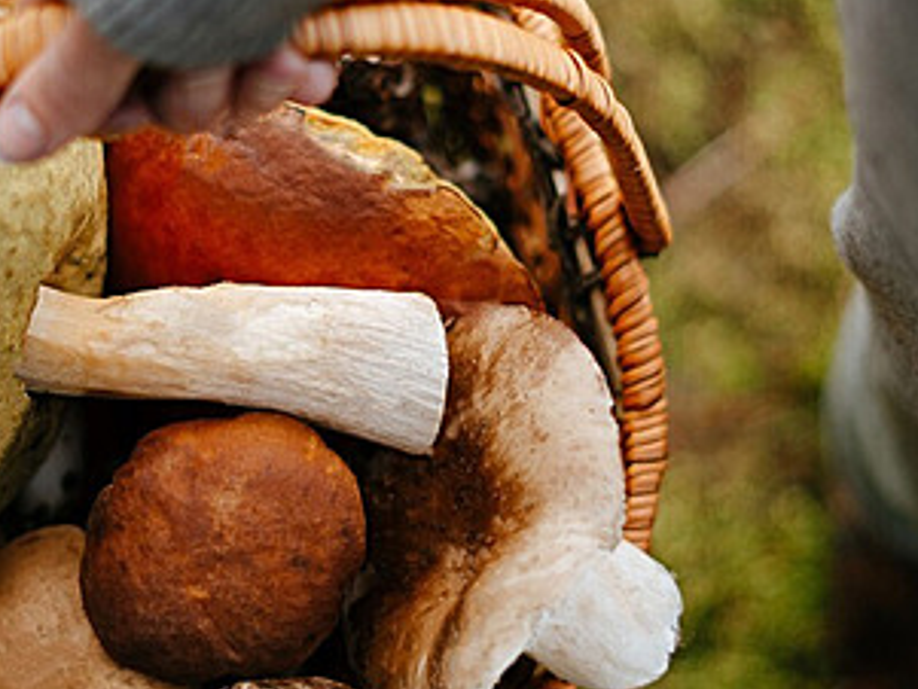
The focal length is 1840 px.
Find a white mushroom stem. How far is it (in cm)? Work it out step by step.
Pixel: (254, 355)
Edge pixels: (28, 333), (446, 370)
Size in the image = √((446 - 28)² + (370 - 333)²) = 420 px
Physical size ≈ 13.6 cm
Depth = focal length × physical size / size in the image = 1840 × 13.6 / 420 = 59.6 cm
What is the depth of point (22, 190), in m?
0.56
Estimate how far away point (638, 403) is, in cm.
63.1
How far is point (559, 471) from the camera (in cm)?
59.2
